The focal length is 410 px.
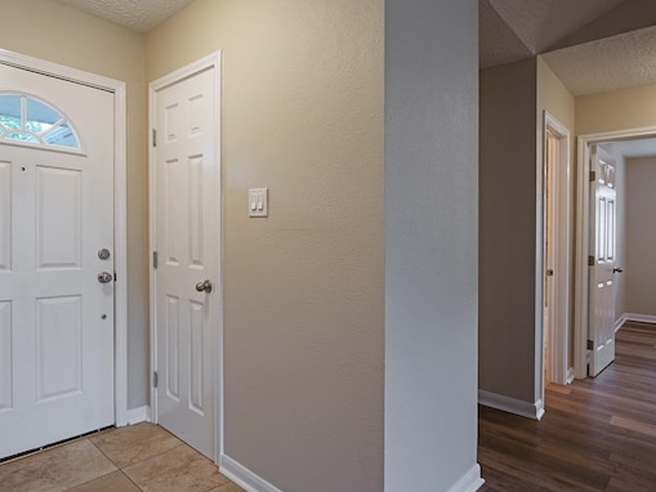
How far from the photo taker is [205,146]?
2138mm

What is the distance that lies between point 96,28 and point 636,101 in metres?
3.92

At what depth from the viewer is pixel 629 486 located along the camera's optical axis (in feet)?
6.76

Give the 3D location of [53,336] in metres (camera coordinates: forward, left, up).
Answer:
(2.22, 1.52, -0.50)

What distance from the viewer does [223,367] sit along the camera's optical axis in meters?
2.05

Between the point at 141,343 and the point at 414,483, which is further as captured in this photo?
the point at 141,343

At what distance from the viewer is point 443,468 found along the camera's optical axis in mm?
1807

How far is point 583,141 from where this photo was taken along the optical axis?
359 cm

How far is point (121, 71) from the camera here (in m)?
2.48

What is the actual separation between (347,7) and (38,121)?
176 centimetres

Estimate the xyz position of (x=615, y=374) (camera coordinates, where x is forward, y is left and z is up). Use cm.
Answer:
(372, -249, -112)

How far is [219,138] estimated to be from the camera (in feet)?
6.71

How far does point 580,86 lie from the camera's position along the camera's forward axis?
339 cm

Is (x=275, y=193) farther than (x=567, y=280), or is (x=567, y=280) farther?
(x=567, y=280)

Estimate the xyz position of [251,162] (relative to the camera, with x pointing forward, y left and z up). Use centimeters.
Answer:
(190, 35, 38)

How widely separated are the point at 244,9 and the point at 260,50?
26cm

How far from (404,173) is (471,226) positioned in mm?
666

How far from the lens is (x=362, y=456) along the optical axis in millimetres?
1491

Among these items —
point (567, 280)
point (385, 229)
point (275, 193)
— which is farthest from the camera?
point (567, 280)

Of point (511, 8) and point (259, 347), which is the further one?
point (511, 8)

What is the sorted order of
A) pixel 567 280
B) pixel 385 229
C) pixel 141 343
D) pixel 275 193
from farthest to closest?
1. pixel 567 280
2. pixel 141 343
3. pixel 275 193
4. pixel 385 229

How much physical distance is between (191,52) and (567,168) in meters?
2.94

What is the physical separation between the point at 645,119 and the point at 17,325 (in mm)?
4521
